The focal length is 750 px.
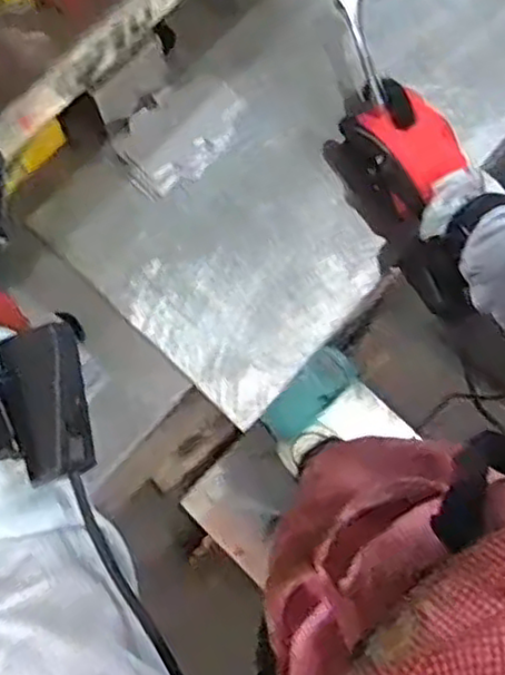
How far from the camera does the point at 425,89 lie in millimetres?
687

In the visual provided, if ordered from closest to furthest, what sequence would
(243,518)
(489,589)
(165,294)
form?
(489,589) → (165,294) → (243,518)

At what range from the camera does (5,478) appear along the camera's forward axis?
368 mm

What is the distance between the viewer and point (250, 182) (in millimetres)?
657

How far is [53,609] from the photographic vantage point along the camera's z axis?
35.8cm

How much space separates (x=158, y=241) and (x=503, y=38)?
0.387 meters

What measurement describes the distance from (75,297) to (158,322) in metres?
0.075

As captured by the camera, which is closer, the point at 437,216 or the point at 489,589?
the point at 489,589

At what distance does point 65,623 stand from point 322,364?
3.529 feet

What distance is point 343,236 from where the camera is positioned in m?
0.654

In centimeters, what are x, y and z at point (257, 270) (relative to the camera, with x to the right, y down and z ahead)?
(0.4, -5.9, 65.0)

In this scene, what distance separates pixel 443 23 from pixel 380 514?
455 mm

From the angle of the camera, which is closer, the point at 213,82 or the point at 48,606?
the point at 48,606

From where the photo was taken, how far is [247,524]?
1.439 m

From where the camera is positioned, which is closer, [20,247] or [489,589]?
[489,589]

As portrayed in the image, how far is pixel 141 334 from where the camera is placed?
639mm

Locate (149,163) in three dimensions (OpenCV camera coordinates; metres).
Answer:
(-0.091, -0.154, 0.656)

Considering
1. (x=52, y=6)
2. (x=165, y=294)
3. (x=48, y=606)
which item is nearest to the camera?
(x=48, y=606)

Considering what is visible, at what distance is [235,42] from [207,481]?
93.6cm

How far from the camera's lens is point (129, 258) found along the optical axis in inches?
25.55

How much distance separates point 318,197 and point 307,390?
2.510ft

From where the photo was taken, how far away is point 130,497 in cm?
141.0

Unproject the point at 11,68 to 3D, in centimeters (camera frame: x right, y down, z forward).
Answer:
(-17.3, -19.2, 52.3)
